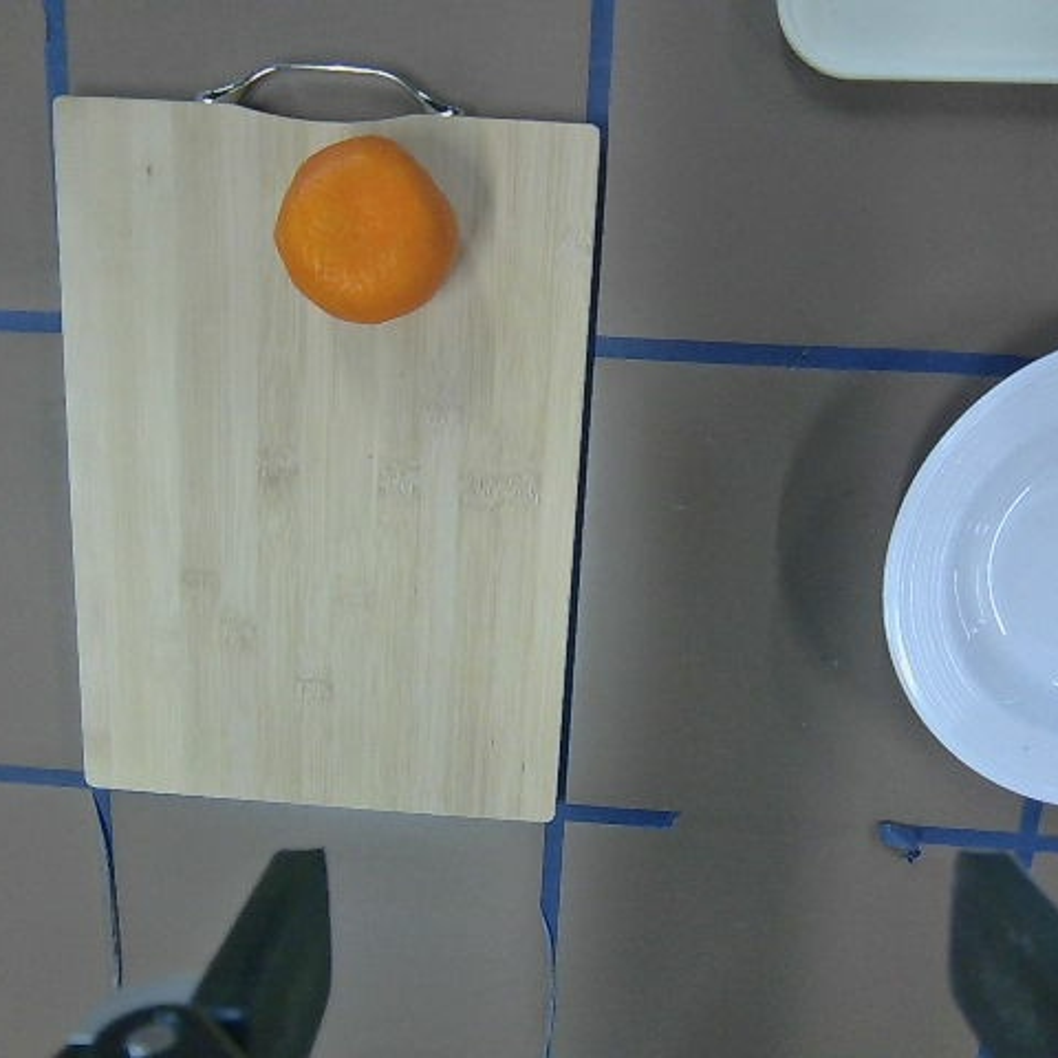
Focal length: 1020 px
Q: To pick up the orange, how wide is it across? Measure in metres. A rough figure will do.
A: 0.07 m
